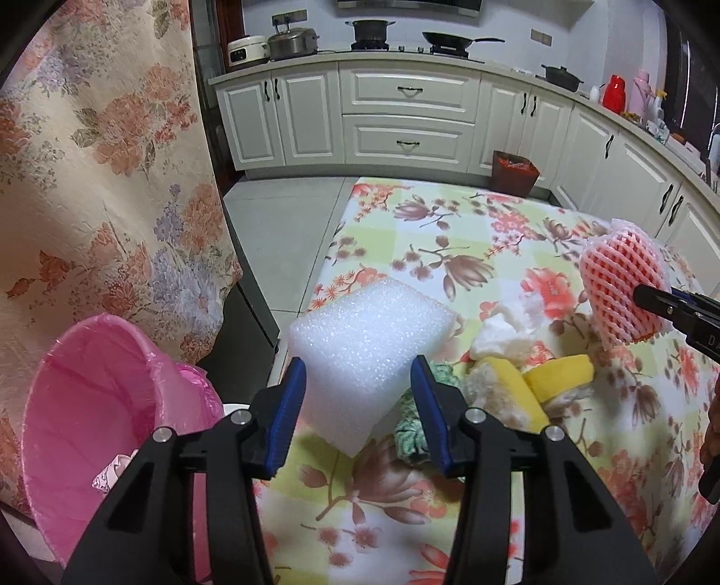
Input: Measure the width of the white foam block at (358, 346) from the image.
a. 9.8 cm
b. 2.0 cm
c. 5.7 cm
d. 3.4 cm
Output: c.
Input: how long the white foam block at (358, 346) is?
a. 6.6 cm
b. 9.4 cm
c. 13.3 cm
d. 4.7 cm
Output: b.
